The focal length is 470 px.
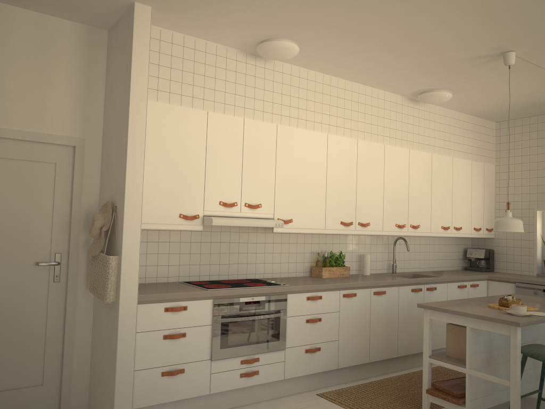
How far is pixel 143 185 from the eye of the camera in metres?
3.47

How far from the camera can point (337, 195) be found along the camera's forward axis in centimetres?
458

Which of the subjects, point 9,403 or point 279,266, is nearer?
point 9,403

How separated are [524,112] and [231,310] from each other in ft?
14.4

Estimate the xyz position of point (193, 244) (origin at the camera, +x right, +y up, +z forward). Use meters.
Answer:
(-0.67, -0.37, 4.05)

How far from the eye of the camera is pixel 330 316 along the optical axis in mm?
4190

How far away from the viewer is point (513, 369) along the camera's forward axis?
3.06m

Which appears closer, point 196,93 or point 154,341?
point 154,341

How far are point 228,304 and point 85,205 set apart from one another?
1313 mm

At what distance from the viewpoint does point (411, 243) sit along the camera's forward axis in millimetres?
5710

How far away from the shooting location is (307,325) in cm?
404

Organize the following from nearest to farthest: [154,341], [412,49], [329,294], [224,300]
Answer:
[154,341]
[224,300]
[412,49]
[329,294]

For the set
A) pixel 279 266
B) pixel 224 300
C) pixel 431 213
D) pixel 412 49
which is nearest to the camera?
pixel 224 300

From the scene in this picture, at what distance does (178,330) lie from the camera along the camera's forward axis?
336 centimetres

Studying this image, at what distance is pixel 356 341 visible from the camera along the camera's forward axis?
4.37 meters

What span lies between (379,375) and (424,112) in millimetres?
2916

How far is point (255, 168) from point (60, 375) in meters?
2.17

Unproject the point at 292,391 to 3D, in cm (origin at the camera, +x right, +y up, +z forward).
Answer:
(17, -161, 400)

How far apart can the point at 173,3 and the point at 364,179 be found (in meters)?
2.54

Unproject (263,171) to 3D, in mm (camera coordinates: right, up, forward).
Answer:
(-81, 258, 4085)

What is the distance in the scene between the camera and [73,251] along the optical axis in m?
3.48

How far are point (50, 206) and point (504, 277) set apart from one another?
4.82m

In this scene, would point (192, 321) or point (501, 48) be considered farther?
point (501, 48)
